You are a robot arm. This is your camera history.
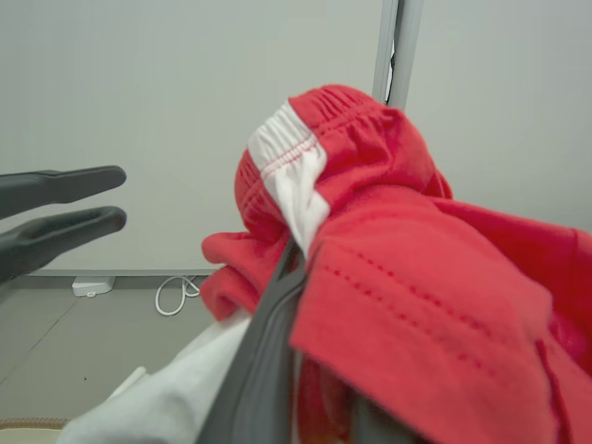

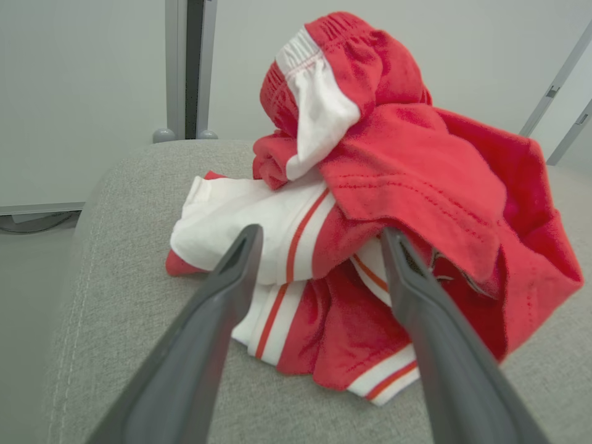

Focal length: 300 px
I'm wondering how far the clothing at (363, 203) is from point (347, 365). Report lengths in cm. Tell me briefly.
From point (347, 365) to the clothing at (363, 203) it is 8.0 cm.
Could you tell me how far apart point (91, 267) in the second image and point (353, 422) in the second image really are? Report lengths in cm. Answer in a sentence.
From point (91, 267) in the second image to point (353, 422) in the second image it is 19.3 cm.
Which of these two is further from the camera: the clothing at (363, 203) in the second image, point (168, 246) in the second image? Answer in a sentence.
Seen from the camera, of the clothing at (363, 203) in the second image and point (168, 246) in the second image the further one is point (168, 246) in the second image.
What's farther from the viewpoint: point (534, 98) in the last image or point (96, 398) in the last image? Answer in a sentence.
Of the pair point (534, 98) in the last image and point (96, 398) in the last image, the one farther out is point (534, 98) in the last image.
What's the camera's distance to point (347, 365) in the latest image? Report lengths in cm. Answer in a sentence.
The distance from the camera to point (347, 365) in the latest image is 13.7 cm.
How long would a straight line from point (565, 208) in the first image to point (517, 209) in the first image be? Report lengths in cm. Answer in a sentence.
The segment joining point (565, 208) in the first image and point (517, 209) in the first image has a length of 17.2 cm.
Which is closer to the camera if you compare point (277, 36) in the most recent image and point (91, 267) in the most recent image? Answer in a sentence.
Looking at point (277, 36) in the most recent image and point (91, 267) in the most recent image, what sits nearer the lens is point (91, 267) in the most recent image.
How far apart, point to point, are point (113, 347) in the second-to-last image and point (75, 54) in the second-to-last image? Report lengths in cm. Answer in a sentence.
The Euclidean distance from point (113, 347) in the second-to-last image to point (75, 54) in the second-to-last image measures 63.2 cm.
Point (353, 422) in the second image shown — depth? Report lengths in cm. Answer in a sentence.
Along the camera's viewing axis, point (353, 422) in the second image shown is 13.5 cm out.
